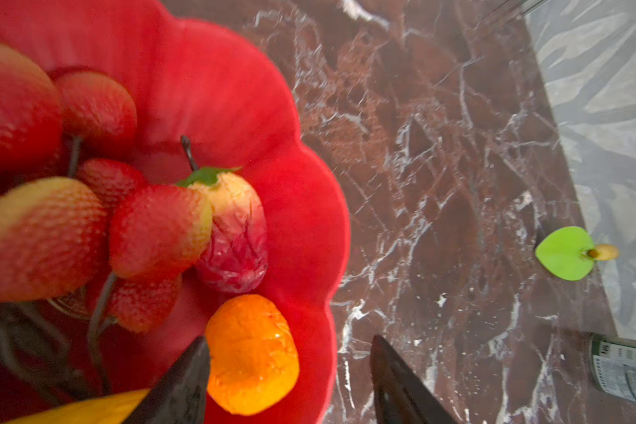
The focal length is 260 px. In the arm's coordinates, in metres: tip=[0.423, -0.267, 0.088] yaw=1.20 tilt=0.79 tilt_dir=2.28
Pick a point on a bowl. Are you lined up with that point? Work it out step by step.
Bowl: at (207, 89)
Where the gripper would land, going straight down: (256, 332)
Error right in the image ≈ -0.027 m
Error up in the image ≈ 0.122 m
Image right, in the arm's axes = (cos(yaw), sin(yaw)) = (cos(1.20), sin(1.20)) = (0.362, 0.932)
Image up, in the arm's axes = (-sin(yaw), cos(yaw)) = (-0.932, 0.362)
Move = error right · image right + error up · image up = -0.027 · (0.362, 0.932) + 0.122 · (-0.932, 0.362) = (-0.123, 0.019) m
New position = tip + move = (0.423, -0.267) + (-0.123, 0.019) = (0.300, -0.248) m
Length of the move = √((-0.123)² + 0.019²) = 0.124 m
Lined up (within 0.02 m)? 0.124 ≥ 0.02, so no
